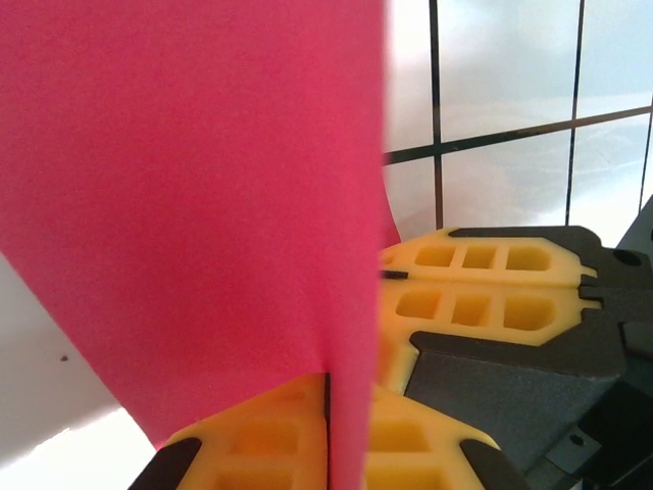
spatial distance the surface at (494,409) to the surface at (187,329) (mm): 72
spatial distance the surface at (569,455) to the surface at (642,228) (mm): 69
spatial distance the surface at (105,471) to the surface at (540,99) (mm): 204
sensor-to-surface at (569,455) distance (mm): 90
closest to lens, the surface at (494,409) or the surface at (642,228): surface at (494,409)
